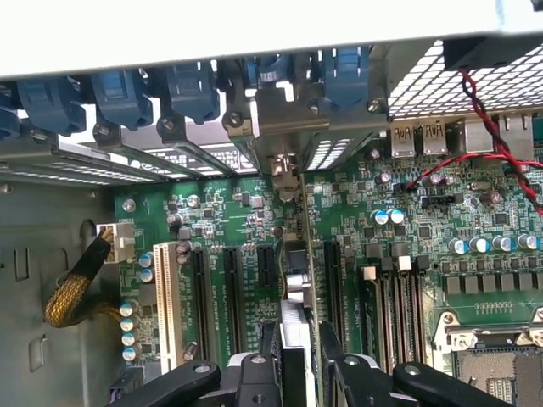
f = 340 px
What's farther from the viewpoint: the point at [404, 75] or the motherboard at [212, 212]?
The motherboard at [212, 212]
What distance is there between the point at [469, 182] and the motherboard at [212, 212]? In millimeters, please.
Approx. 160 mm
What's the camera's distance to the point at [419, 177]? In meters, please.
Approx. 0.178 m
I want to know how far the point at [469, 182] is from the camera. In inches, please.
Approx. 8.0 in
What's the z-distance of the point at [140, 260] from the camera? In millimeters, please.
Approx. 207 mm
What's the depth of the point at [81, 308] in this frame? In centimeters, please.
Approx. 17.0 cm
